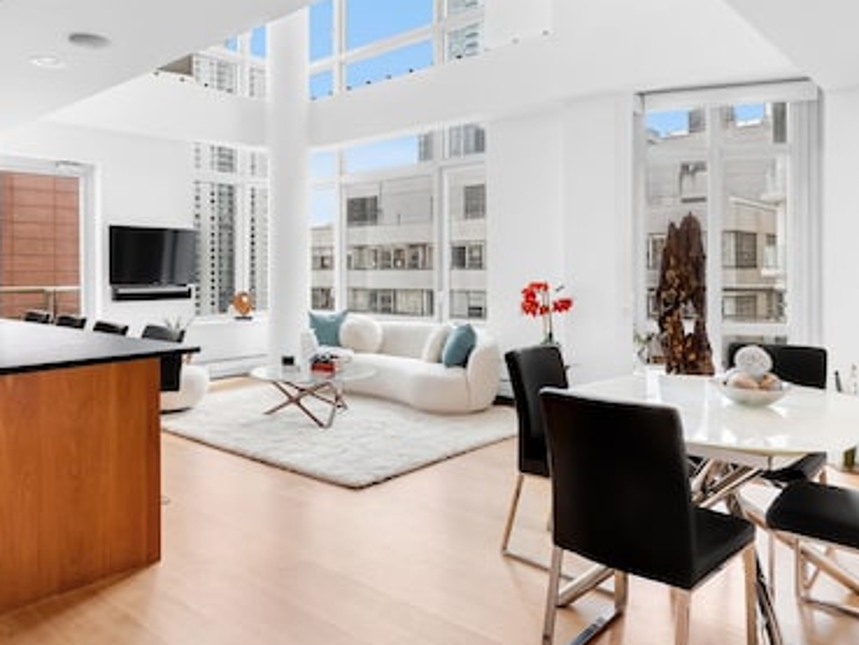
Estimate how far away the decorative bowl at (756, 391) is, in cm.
255.7
